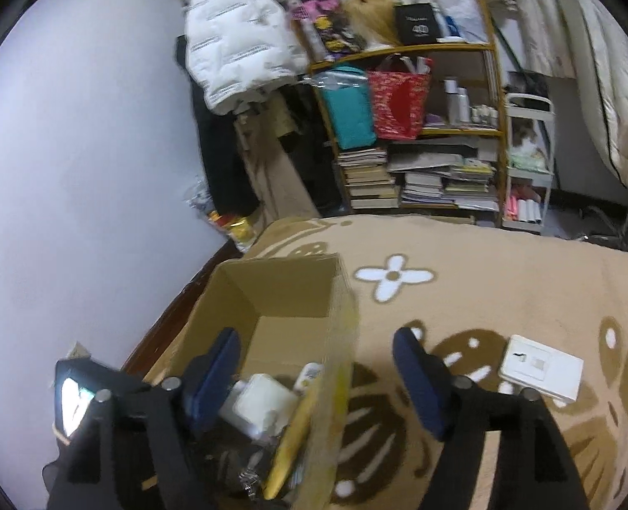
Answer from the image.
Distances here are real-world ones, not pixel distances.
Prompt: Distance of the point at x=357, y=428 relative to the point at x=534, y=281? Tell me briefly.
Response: Best guess: 11.5 in.

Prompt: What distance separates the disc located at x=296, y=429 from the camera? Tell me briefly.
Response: I'd say 6.6 in.

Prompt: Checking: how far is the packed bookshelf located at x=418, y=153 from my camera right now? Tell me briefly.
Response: That's 36.3 in.

